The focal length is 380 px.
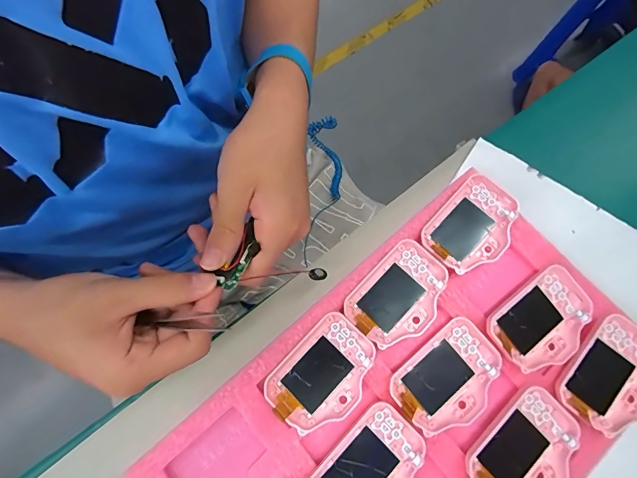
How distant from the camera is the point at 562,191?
0.34 meters

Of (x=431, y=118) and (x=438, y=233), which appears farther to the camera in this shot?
(x=431, y=118)

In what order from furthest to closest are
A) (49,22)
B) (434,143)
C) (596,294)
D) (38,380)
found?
(434,143), (38,380), (596,294), (49,22)

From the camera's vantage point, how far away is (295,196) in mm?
282

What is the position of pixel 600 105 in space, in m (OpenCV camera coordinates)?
(0.718, -0.340, 0.907)

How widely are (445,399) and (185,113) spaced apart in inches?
11.66

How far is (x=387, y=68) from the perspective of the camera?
1.49 metres

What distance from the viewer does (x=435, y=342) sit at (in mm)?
295

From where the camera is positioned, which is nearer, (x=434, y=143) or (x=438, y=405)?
(x=438, y=405)

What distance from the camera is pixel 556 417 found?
0.27 metres

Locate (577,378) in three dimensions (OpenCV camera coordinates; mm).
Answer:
(202, 109, 280)

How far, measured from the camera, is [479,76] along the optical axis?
129.2 cm

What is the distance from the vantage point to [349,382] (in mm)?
290

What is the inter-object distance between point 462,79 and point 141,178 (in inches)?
52.39

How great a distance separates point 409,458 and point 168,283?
0.692ft

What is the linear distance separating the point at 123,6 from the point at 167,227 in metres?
0.22

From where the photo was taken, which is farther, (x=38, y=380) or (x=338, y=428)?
(x=38, y=380)

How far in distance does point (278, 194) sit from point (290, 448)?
0.19 meters

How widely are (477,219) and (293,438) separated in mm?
231

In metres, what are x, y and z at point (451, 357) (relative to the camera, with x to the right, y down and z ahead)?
(0.105, 0.093, 0.291)

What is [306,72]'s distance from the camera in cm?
32.6

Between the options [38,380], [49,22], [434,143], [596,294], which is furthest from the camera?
[434,143]

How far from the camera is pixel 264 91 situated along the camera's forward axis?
294 mm
